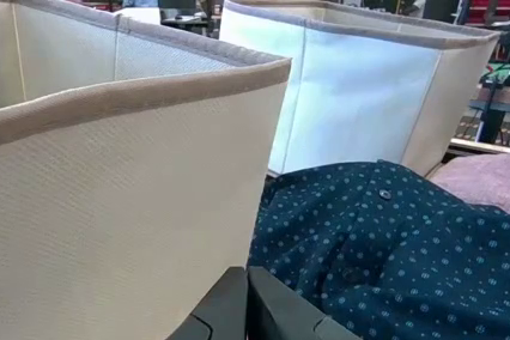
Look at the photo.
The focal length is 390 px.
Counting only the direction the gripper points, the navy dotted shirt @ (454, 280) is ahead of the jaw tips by 5.5 in.
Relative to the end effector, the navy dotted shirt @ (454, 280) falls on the right.
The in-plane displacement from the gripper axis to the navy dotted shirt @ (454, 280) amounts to 6.2 in to the right and 3.0 in down.
